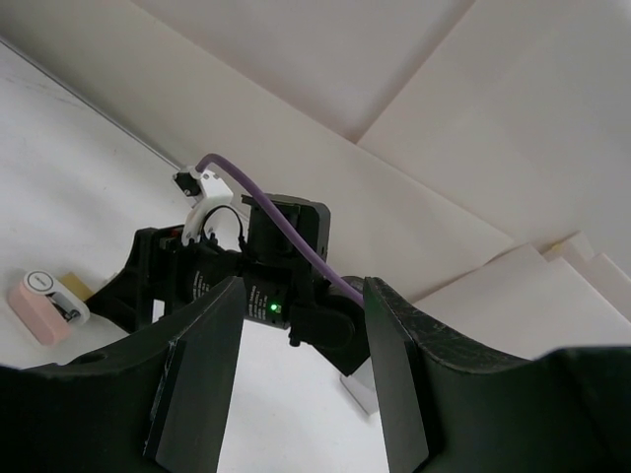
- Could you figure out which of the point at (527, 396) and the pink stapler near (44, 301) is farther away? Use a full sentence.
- Of the point at (527, 396) and the pink stapler near (44, 301), the one with the larger depth is the pink stapler near (44, 301).
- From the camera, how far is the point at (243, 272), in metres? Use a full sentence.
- The camera sees the point at (243, 272) at a depth of 0.342 m.
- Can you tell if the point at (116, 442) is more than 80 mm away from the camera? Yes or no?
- No
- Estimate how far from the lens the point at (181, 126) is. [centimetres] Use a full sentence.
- The z-distance from the camera to the point at (181, 126) is 68.8 cm.
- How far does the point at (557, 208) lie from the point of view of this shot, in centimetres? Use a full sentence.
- The camera is separated from the point at (557, 208) by 93.6 cm.
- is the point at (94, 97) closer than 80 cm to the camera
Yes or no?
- Yes
